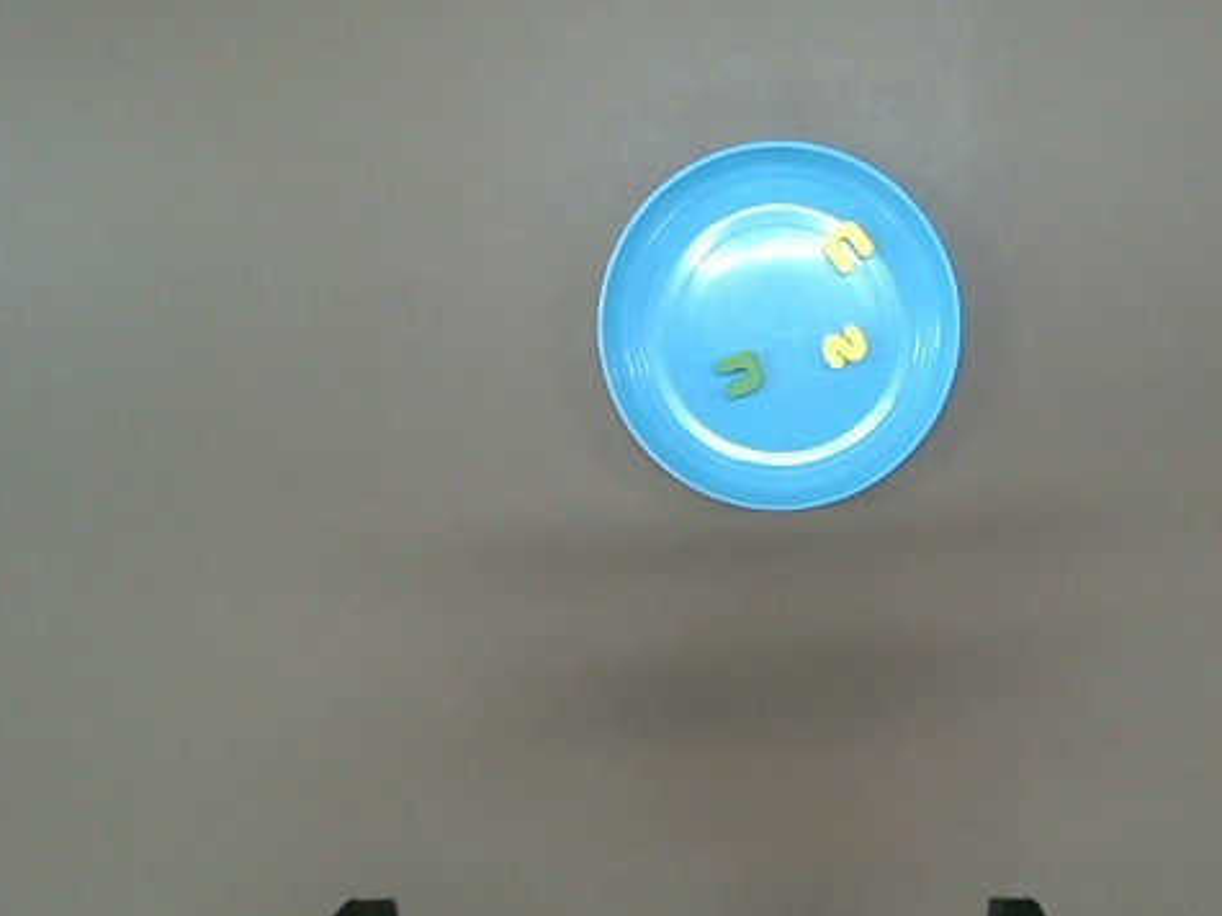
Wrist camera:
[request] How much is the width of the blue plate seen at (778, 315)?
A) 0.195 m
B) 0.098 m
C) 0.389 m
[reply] A)
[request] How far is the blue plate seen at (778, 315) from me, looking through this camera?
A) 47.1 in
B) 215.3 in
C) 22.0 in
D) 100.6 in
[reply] C)
